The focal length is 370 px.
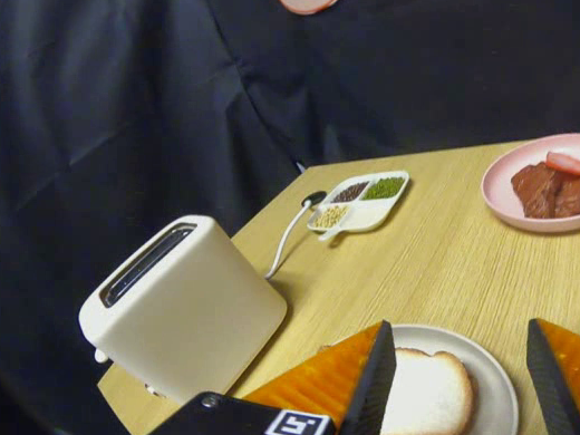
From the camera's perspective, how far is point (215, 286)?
0.376 metres

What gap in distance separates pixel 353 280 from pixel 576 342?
13.84 inches

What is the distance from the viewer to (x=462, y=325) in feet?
0.965

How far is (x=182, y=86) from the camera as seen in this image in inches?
40.16

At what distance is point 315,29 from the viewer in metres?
0.767

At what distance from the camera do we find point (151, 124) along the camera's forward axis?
998 mm

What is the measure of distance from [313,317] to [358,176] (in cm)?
33.2

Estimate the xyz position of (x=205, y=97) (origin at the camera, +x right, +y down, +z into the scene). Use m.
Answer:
(-0.283, -0.385, 1.046)

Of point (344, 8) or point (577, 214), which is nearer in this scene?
point (577, 214)

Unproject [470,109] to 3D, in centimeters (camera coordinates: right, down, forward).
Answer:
(33.7, -24.1, 61.4)

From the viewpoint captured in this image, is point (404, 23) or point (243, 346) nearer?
point (243, 346)

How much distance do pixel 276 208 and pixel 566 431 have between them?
2.371ft

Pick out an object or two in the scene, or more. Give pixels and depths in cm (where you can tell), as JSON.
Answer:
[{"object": "tan crust", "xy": [426, 398], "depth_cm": 22.2}, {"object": "round white plate", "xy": [496, 421], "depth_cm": 18.8}, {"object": "cream-white two-slot toaster", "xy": [181, 309], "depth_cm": 34.8}, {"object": "white cable", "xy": [284, 237]}]

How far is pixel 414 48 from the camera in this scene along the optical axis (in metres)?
0.612

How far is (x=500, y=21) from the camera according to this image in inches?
17.63

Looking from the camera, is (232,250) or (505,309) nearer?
(505,309)

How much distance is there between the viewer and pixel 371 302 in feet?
1.284

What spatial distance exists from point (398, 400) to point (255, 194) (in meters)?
0.965
